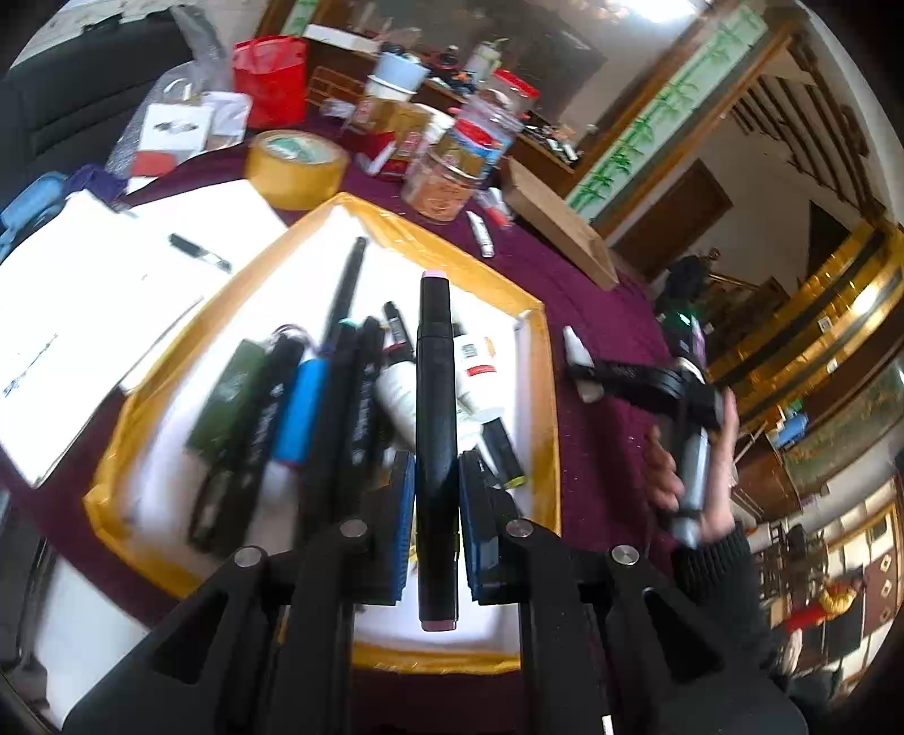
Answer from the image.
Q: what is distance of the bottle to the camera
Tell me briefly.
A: About 15.6 inches.
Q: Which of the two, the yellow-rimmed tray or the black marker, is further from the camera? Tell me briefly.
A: the yellow-rimmed tray
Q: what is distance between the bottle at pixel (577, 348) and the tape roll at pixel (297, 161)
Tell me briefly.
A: Roughly 14.5 inches in a straight line.
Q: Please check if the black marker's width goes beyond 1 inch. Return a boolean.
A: False
